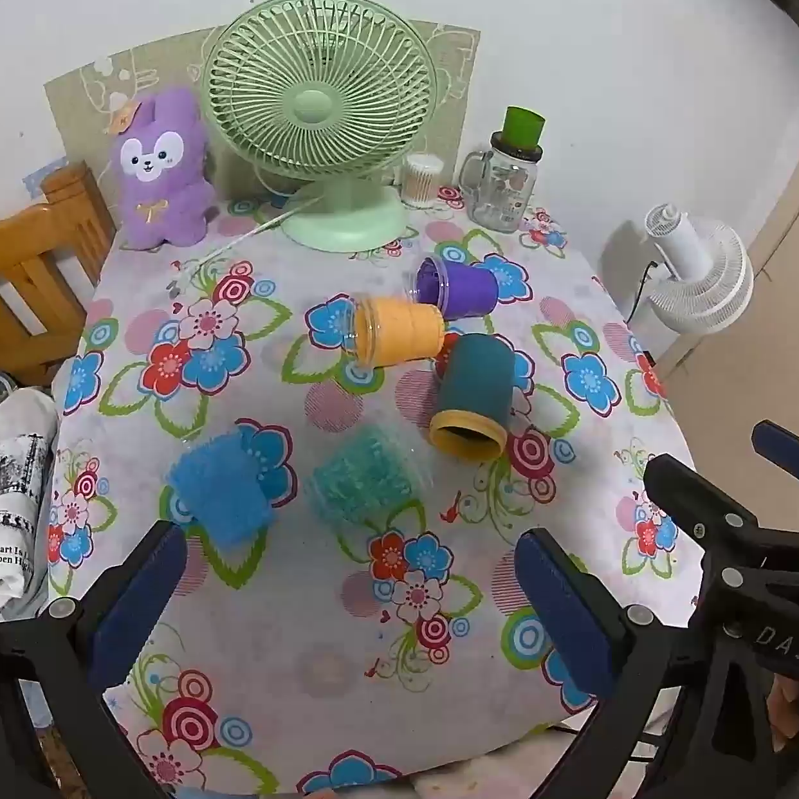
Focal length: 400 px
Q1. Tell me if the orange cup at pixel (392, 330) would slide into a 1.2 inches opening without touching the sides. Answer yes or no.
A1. no

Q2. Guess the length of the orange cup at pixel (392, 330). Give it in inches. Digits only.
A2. 3.6

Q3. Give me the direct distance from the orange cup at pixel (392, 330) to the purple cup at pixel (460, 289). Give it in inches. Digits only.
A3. 3.9

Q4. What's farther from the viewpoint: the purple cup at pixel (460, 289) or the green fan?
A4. purple cup

